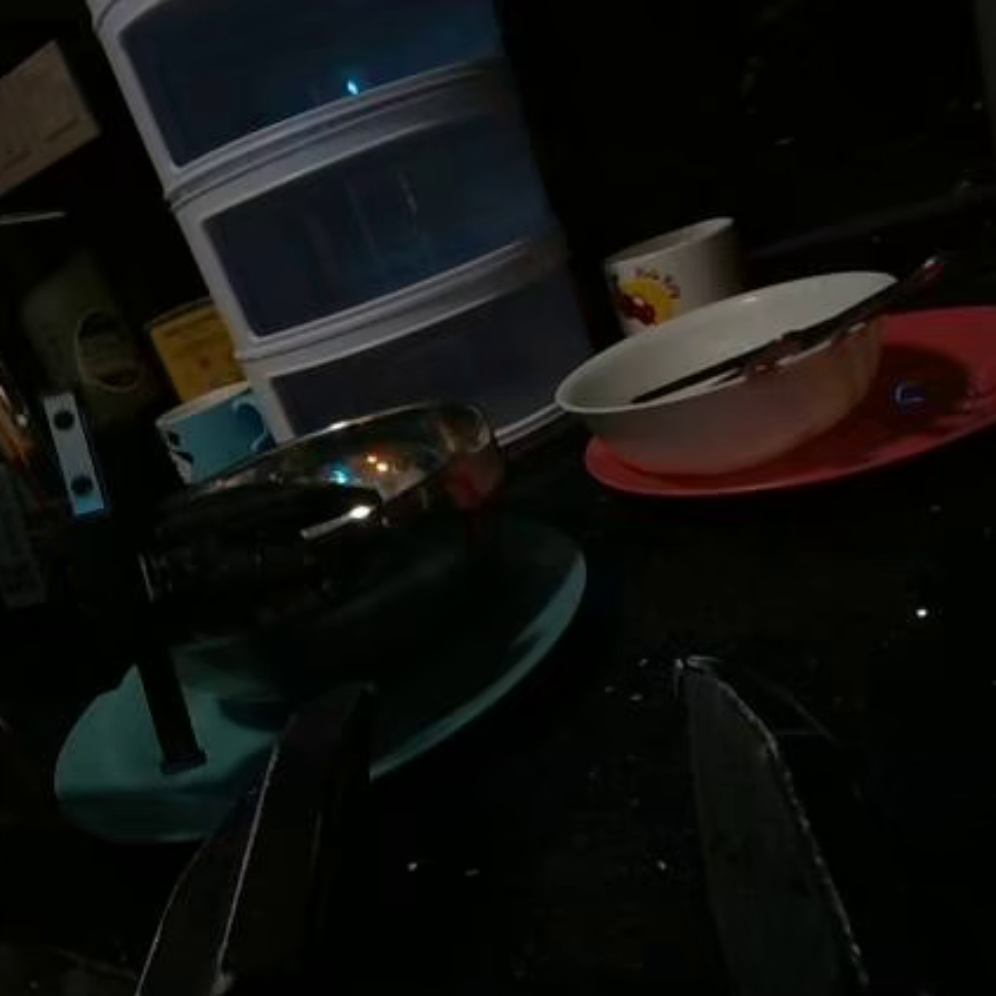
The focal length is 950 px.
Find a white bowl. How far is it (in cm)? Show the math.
Pixel: (724, 425)
Edges: (598, 436), (879, 328)
Size in pixels = sqrt((879 - 598)**2 + (436 - 328)**2) = 301 px
Real size ~ 12.0 cm
Distance from the camera = focal length * real size / size in pixels = 950 * 12.0 / 301 = 37.9 cm
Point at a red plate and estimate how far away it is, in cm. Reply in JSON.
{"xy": [959, 370], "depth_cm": 40.7}
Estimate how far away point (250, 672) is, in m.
0.316
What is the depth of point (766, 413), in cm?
37.8
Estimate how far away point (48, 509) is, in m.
0.251
